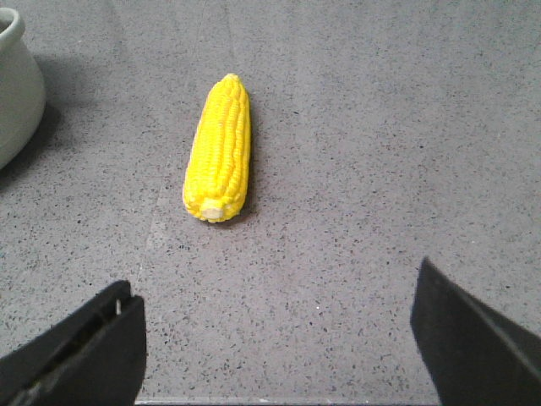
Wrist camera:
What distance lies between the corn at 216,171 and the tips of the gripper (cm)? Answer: 21.2 centimeters from the fingertips.
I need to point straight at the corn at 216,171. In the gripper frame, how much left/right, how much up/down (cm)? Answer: Move 4.4 centimeters left and 2.5 centimeters down.
